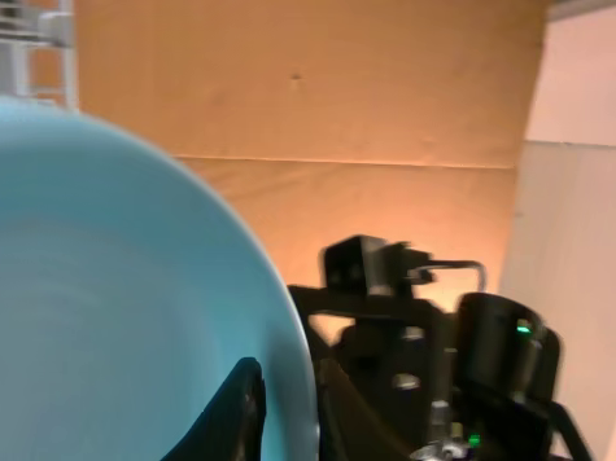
range to the surface at <442, 110> - 67.4 cm
sensor-to-surface at <506, 416> distance - 25.7 cm
the surface at <182, 260> z distance from camera - 11.5 cm
range to the surface at <205, 148> - 59.0 cm
distance camera to the surface at <318, 153> - 63.7 cm
distance from camera to the surface at <467, 341> - 27.4 cm
